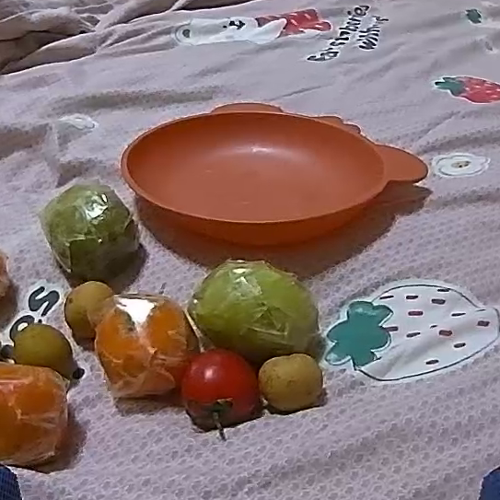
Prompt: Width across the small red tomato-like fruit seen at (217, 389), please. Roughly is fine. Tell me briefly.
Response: About 3 centimeters across.

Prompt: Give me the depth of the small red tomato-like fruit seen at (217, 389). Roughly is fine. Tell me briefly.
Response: The small red tomato-like fruit seen at (217, 389) sits about 20 centimeters away.

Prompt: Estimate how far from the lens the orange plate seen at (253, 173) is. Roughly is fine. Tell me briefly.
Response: Roughly 33 centimeters.

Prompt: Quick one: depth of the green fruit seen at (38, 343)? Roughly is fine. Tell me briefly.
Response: About 22 centimeters from the camera.

